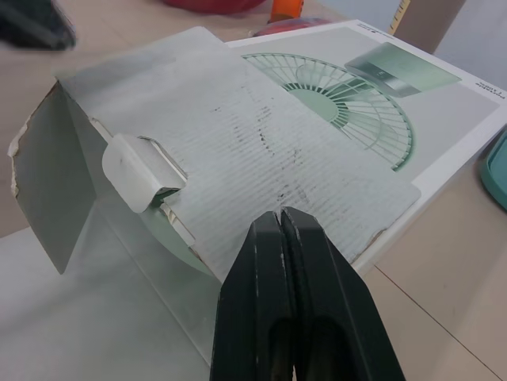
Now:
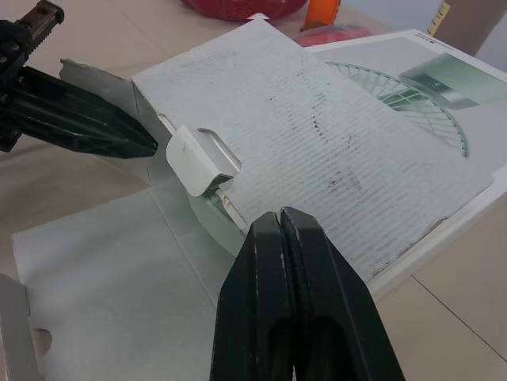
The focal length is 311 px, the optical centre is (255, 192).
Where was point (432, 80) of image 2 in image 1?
[376, 69]
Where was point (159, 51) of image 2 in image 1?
[118, 40]
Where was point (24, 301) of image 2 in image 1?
out of view
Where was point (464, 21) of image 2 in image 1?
[420, 17]
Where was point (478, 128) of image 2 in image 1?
[414, 114]
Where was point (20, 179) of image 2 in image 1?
out of view
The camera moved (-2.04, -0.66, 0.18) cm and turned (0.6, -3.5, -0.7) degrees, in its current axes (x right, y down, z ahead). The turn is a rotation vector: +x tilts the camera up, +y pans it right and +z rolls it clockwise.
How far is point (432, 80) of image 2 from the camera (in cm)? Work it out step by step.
Match in image 1: (376, 69)
Lens distortion: small
Corrected for the turn = (376, 69) rotated by (-0.6, 3.5, 0.7) degrees = (399, 71)
Parallax in x = 399 - 432 = -33 px
Pixels from centre = 399 - 255 = 144 px
Depth = (focal length * move right - pixels from centre * move ahead) / parallax = (311 * (-2.04) - 144 * 0.18) / (-33) = (-634.44 - 25.92) / (-33) = -660.36 / (-33) = 20.0 cm
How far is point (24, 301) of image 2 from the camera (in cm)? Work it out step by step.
Match in image 1: out of view, so can't triangulate
Depth: about 15.8 cm
